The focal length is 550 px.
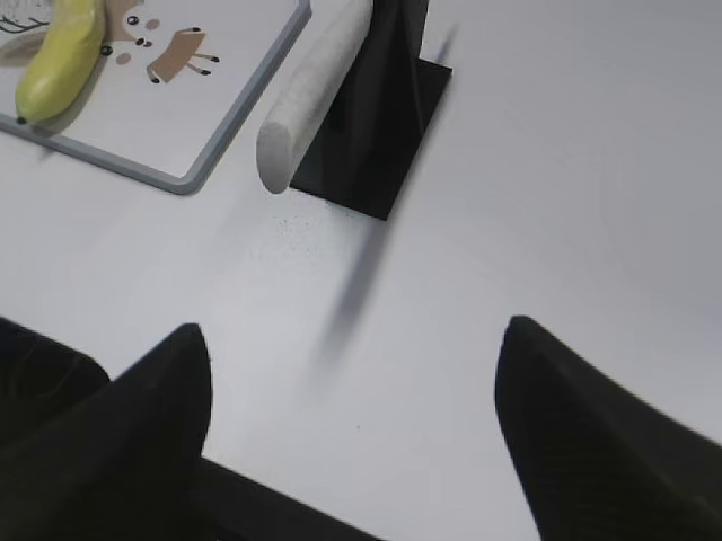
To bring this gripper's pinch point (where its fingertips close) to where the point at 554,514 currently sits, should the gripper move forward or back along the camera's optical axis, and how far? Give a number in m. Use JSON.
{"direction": "back", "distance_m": 0.026}

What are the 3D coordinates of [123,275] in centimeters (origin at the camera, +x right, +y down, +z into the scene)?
(-15.6, 1.7, 36.2)

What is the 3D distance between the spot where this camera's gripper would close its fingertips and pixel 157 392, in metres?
0.045

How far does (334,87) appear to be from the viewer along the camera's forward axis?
26.5 cm

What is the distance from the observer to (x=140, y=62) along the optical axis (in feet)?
1.445

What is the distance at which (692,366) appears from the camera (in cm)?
35.1

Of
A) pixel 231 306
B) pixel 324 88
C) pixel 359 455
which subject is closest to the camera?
pixel 324 88

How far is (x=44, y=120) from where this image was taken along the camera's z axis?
0.408 meters

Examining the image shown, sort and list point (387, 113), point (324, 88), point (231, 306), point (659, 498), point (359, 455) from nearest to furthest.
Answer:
point (659, 498) < point (324, 88) < point (359, 455) < point (231, 306) < point (387, 113)

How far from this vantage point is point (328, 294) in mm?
363

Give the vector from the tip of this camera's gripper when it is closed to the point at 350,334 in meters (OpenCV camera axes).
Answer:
(-0.007, 0.028, 0.229)

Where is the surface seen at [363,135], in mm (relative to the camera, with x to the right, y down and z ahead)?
(0, -74, 359)

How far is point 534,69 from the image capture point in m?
0.464

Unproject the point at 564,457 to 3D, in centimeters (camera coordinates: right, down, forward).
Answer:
(3.2, 3.3, 9.0)

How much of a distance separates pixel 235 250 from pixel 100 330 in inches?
3.74

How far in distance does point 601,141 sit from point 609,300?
0.441 ft

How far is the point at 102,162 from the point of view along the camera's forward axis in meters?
0.396

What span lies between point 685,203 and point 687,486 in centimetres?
40.2

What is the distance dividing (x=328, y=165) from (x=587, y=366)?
27.9 cm

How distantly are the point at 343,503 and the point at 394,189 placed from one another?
20.8cm

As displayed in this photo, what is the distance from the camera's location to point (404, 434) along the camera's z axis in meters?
0.324

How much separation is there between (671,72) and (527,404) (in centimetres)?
46.4

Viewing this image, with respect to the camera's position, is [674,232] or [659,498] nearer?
[659,498]

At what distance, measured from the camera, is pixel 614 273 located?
37.9 cm

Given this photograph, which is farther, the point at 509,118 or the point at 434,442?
the point at 509,118

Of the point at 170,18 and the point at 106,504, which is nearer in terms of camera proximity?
the point at 106,504

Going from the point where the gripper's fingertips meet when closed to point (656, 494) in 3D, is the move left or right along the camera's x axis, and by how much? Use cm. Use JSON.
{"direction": "right", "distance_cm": 3.4}
